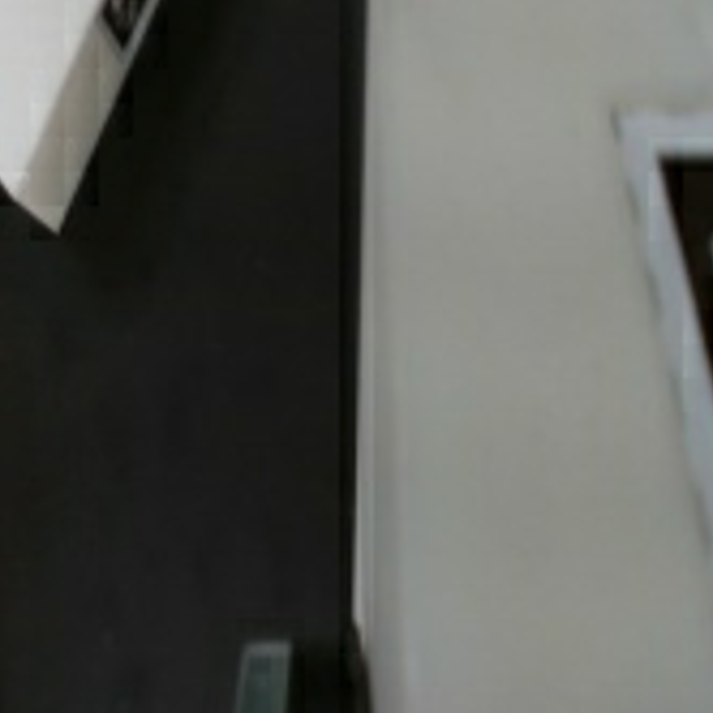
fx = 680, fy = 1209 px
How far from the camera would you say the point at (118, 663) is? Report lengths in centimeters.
26.2
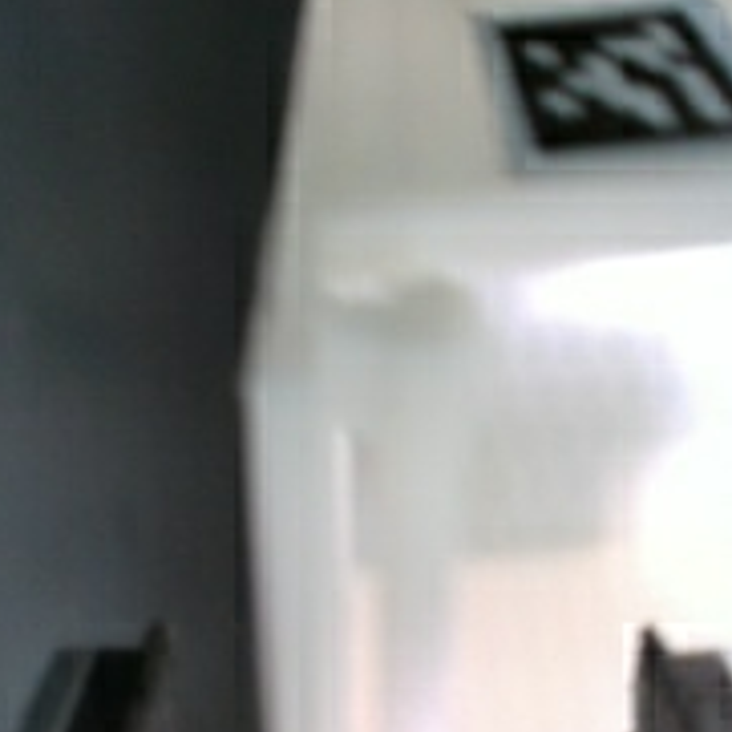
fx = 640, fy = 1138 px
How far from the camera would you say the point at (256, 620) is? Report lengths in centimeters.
13.0
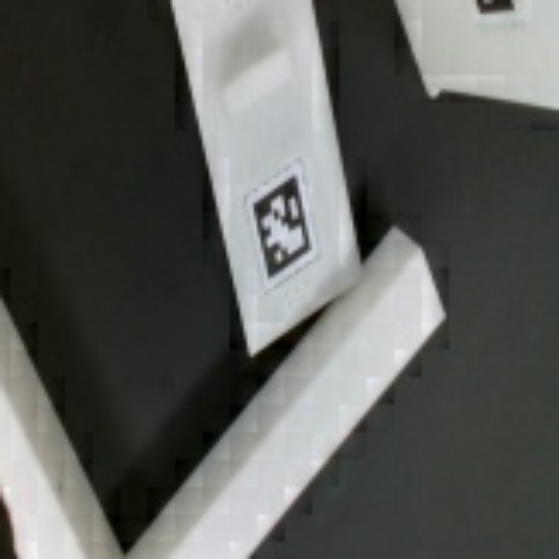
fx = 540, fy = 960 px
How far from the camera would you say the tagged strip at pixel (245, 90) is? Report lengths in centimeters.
20.3
